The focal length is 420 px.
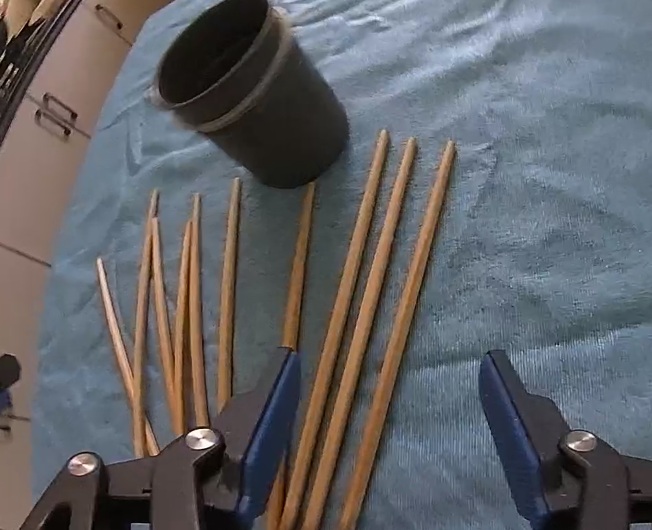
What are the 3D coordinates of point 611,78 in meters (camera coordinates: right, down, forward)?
(0.159, -0.107, 0.182)

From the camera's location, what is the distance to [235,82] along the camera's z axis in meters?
0.178

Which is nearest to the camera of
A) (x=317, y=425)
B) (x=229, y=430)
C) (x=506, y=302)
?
(x=229, y=430)

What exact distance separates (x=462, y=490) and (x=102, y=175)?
437 mm

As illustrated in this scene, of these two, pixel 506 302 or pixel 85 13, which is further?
pixel 85 13

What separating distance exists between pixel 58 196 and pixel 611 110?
46.31 inches

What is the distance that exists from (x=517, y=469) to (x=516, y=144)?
0.177m

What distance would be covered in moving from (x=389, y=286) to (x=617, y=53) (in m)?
0.197

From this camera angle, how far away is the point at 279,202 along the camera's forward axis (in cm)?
26.5

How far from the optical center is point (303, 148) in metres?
0.234

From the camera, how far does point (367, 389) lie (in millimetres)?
201

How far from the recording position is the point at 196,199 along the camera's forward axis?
0.303 meters

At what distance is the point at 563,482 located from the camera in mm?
62

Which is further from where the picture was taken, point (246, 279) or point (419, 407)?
point (246, 279)

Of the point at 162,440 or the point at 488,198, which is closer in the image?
the point at 488,198

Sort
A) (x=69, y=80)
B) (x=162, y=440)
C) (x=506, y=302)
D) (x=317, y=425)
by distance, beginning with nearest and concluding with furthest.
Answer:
(x=506, y=302), (x=317, y=425), (x=162, y=440), (x=69, y=80)

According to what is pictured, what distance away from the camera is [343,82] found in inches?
10.80

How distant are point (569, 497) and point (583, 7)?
0.287 metres

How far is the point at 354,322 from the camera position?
0.704ft

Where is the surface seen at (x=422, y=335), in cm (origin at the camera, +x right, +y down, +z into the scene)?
(4.6, 3.4, 19.6)

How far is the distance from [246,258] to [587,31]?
262mm

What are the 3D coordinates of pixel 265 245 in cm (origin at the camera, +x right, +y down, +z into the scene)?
(-3.8, -1.2, 26.0)

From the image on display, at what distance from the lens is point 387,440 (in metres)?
0.187
